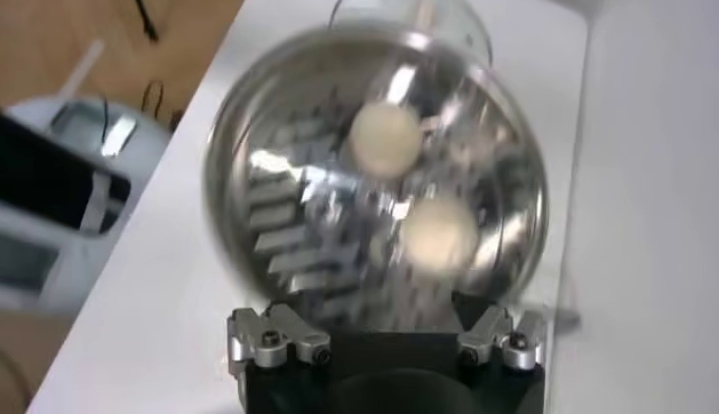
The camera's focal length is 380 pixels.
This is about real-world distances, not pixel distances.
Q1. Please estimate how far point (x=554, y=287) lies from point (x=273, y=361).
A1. approx 52.2 centimeters

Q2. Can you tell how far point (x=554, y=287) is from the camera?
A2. About 54.4 centimeters.

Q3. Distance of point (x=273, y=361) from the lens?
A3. 13.6 centimeters or so.

